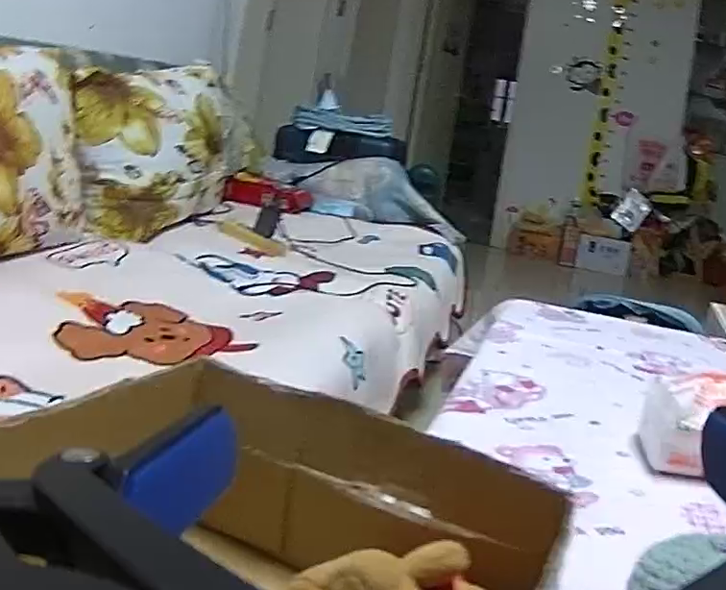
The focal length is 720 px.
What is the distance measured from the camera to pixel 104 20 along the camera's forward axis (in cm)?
147.6

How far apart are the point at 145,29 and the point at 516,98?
250.3cm

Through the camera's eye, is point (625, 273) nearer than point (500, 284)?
No

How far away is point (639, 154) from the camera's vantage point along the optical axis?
3.54 m

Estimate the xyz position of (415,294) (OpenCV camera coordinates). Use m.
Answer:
(0.095, -0.001, 1.313)

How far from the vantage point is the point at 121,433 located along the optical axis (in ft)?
0.96

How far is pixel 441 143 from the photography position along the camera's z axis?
13.884 feet

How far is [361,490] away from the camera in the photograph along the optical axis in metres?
0.32

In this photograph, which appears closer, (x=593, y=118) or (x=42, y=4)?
(x=42, y=4)

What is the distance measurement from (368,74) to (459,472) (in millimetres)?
3470

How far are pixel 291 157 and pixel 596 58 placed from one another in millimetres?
2280

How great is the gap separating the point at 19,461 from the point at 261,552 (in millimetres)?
140

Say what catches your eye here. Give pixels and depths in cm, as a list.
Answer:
- tan plush toy [379, 570]: 23.0 cm
- open cardboard box [372, 434]: 31.4 cm
- pink tablecloth [572, 395]: 62.7 cm
- teal yarn ball [679, 559]: 29.2 cm

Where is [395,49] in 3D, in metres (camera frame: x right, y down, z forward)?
(0.145, -1.249, 3.529)

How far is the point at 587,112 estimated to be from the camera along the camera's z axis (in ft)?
11.77

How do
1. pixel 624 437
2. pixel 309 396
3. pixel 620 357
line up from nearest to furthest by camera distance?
pixel 309 396 → pixel 624 437 → pixel 620 357

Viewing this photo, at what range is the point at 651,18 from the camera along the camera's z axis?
3378 millimetres

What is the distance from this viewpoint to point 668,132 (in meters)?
3.48
